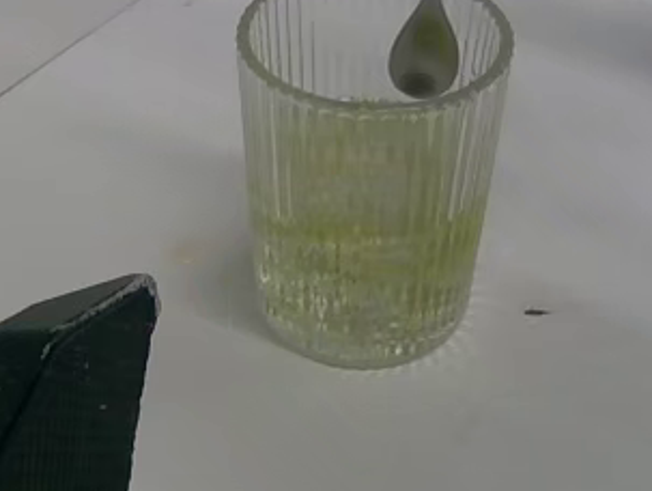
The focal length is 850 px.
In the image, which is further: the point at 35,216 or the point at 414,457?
the point at 35,216

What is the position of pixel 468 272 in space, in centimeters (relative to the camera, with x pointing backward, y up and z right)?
(-25.1, -0.8, 4.2)

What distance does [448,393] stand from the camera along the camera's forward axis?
24.4 centimetres

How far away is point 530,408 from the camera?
0.785 feet

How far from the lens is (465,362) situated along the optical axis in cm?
25.1

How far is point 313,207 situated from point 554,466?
3.68 inches

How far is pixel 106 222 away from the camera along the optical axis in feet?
0.96

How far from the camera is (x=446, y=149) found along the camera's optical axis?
0.21 metres

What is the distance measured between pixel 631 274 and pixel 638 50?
5.51 inches

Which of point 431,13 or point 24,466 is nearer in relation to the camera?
point 24,466

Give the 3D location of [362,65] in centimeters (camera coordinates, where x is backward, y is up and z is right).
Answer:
(-25.3, 5.3, 1.1)

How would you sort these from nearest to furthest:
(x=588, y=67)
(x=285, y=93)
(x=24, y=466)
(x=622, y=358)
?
(x=24, y=466) → (x=285, y=93) → (x=622, y=358) → (x=588, y=67)

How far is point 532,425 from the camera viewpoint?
235 mm

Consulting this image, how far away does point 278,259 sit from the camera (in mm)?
241

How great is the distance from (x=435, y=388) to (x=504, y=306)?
0.127 ft

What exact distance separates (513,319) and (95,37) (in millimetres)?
226

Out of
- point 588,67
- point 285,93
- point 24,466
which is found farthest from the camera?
point 588,67

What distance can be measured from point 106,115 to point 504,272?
167mm

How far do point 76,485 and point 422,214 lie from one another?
160 millimetres

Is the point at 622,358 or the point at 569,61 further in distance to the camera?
the point at 569,61

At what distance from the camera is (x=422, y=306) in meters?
0.25

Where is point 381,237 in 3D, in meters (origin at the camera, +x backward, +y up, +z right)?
(-0.228, 0.002, 0.015)

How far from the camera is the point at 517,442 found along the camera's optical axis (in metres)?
0.23
